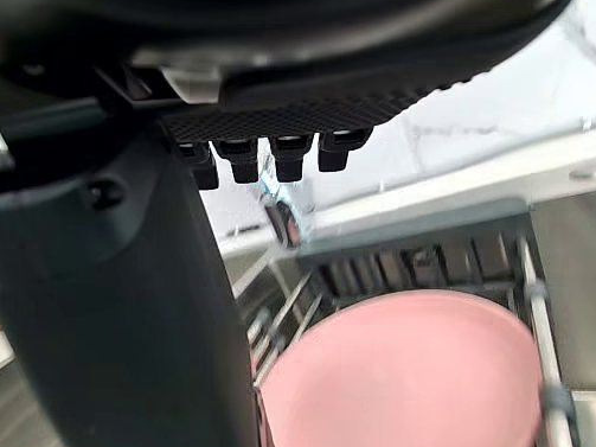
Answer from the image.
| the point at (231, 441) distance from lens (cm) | 7 |
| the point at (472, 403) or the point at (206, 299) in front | point at (206, 299) |
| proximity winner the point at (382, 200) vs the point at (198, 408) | point at (198, 408) |
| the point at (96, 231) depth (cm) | 5 |
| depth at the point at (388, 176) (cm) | 46 |
